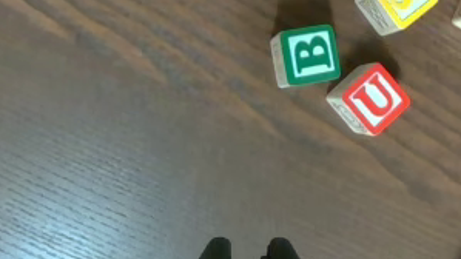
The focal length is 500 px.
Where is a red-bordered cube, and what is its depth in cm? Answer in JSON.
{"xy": [369, 99], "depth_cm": 27.7}
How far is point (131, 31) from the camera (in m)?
0.292
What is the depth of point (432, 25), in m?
0.315
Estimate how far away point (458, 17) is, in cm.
30.8
